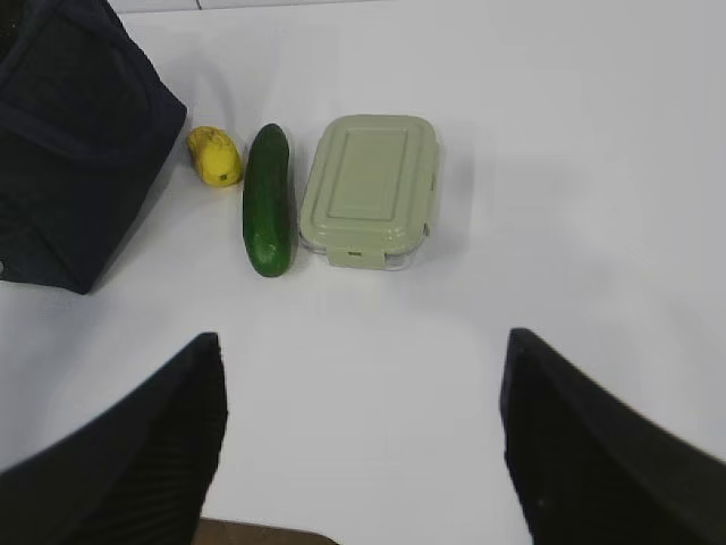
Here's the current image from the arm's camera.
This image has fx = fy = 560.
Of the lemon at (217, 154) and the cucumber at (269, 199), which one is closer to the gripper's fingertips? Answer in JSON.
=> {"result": "cucumber"}
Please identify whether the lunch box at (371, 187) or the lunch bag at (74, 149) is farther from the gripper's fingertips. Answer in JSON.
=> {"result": "lunch bag"}
